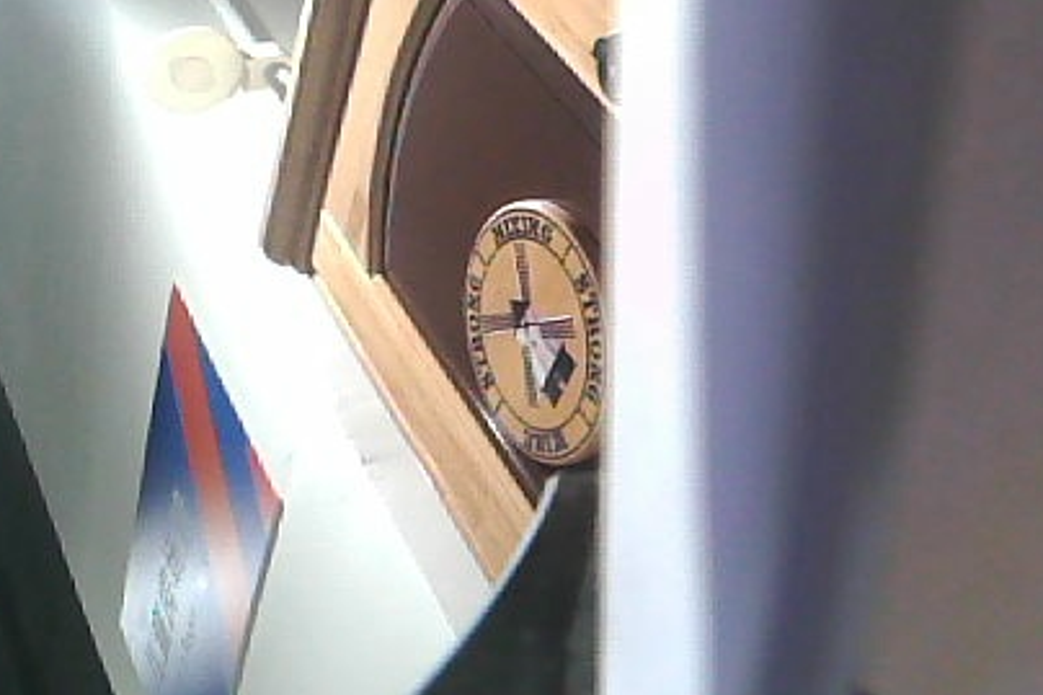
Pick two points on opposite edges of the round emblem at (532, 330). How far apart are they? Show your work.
True size: about 15.6 cm
Edge pixels: (524, 200), (541, 463)
Apparent size = sqrt((541 - 524)^2 + (463 - 200)^2) = 264 px
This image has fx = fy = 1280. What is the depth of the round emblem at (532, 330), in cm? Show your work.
Depth = focal length * true size / apparent size = 1280 * 15.6 / 264 = 75.6 cm
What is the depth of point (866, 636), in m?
0.284
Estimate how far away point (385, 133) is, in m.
0.875
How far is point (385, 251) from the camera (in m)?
0.891
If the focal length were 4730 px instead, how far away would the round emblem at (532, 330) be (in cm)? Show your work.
Depth = focal length * true size / apparent size = 4730 * 15.6 / 264 = 279.5 cm
